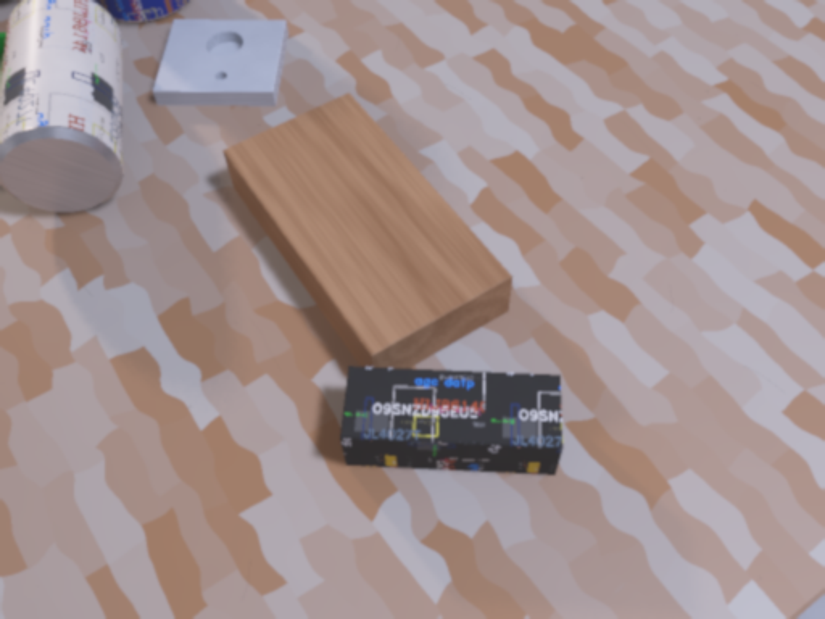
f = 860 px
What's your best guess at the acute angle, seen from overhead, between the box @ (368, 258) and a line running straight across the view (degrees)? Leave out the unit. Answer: 57
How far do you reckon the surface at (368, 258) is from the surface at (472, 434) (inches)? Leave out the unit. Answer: 4.3
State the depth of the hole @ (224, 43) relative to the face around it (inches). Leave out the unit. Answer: 0.4
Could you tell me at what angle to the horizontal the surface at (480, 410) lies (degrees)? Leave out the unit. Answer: 0
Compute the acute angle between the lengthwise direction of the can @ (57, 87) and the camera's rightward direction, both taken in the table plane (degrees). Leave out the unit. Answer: 79
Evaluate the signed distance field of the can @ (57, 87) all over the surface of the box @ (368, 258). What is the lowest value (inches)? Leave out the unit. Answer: 2.2
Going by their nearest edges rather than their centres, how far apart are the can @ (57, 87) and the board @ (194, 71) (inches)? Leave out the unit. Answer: 0.7
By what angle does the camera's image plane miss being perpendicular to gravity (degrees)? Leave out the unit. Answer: 33
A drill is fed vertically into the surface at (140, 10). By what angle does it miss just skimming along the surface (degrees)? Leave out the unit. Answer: 0
